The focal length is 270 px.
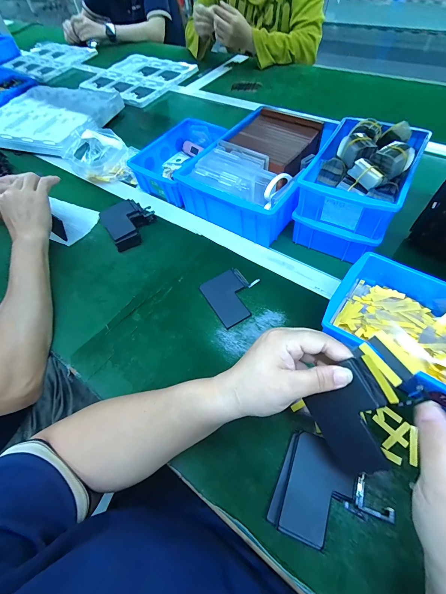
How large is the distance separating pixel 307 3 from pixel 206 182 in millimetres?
893

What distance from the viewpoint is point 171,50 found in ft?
3.704

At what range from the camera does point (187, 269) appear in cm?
45.4

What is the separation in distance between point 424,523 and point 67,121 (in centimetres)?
102.4

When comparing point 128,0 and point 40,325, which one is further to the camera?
point 128,0

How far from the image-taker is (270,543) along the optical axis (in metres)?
0.259

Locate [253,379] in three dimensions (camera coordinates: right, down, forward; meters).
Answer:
(0.025, 0.068, 0.220)

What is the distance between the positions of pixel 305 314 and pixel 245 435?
18.1 cm

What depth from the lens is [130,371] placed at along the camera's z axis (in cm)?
36.7

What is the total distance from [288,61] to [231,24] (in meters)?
0.217

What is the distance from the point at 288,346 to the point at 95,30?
5.620 ft

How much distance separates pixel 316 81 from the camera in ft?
2.630

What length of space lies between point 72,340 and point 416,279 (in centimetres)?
48.5

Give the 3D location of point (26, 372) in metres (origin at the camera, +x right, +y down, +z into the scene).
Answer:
(-0.259, 0.099, 0.356)

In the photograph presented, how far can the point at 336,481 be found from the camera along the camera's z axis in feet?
0.882

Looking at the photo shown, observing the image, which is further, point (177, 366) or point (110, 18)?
point (110, 18)

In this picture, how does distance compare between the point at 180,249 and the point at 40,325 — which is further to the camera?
the point at 180,249

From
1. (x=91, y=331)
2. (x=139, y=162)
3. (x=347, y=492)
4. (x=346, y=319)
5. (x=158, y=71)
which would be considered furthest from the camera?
(x=158, y=71)

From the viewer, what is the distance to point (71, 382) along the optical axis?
23.76 inches

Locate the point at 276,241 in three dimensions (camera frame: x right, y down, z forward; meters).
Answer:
(0.095, -0.098, 0.478)

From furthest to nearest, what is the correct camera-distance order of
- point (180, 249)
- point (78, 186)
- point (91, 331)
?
1. point (78, 186)
2. point (180, 249)
3. point (91, 331)

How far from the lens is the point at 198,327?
0.393m

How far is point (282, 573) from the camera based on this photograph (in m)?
0.247
